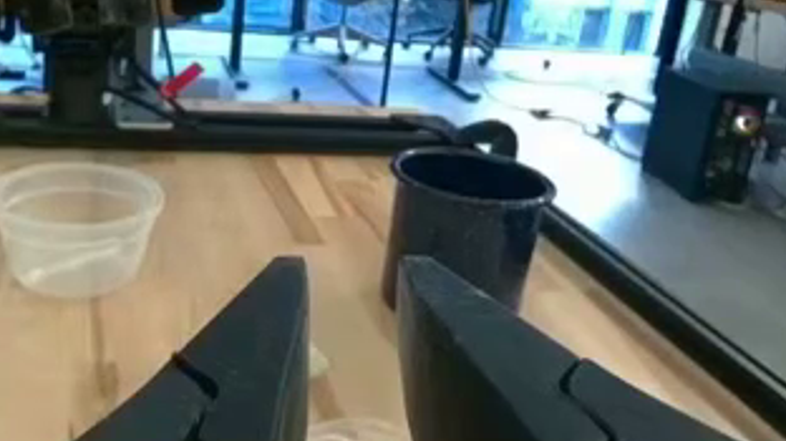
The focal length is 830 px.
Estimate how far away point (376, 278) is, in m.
0.554
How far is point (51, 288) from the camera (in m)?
0.487
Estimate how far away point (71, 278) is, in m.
0.485
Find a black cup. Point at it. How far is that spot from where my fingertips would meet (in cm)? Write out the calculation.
Where the fingertips would meet: at (372, 303), depth: about 10.9 cm
Black cup: at (479, 243), depth: about 47.2 cm
Ahead = object depth - fingertip depth = 47.2 - 10.9 = 36.3 cm
Right of the fingertips: about 9.7 cm
Down from the fingertips: about 2.7 cm
Straight-line distance = sqrt(ahead^2 + right^2 + down^2) = sqrt(36.3^2 + 9.7^2 + 2.7^2) = 37.7 cm
